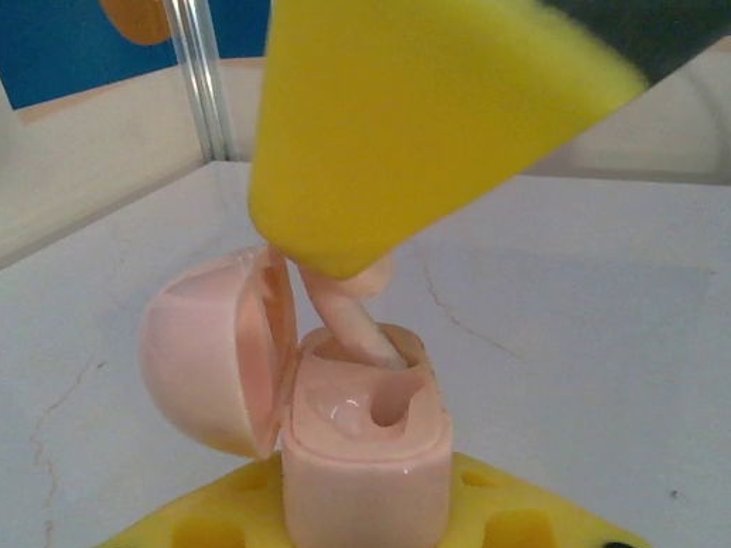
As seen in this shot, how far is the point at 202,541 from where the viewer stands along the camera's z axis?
6.9cm

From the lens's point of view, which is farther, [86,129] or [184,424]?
[86,129]

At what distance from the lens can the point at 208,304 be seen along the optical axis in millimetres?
66

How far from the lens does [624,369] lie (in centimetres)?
31.4

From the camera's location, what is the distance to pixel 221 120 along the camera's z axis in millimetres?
790

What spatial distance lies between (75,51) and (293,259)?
0.671 metres

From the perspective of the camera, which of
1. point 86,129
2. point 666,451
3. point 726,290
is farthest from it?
point 86,129

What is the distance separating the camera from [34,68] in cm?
56.7

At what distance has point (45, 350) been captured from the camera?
15.31 inches

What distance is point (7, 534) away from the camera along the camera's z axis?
25.3 cm

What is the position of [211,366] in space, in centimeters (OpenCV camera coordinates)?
(-1.8, 1.1, 6.3)

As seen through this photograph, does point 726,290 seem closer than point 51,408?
No

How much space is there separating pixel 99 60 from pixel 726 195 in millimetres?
671

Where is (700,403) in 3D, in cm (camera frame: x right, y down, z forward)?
(17.3, 6.7, 28.5)

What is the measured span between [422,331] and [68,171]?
0.467 metres

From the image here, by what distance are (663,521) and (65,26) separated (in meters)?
0.686

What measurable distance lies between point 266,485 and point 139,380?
30.4 cm

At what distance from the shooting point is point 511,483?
0.075 m

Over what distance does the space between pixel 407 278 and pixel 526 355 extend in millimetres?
123

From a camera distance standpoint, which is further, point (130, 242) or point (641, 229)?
point (130, 242)

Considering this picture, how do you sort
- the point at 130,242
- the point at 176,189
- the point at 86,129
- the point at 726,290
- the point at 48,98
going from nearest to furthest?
1. the point at 726,290
2. the point at 130,242
3. the point at 48,98
4. the point at 86,129
5. the point at 176,189

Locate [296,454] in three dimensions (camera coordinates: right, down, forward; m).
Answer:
(-0.008, 0.020, 0.061)

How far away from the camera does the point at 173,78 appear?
738mm
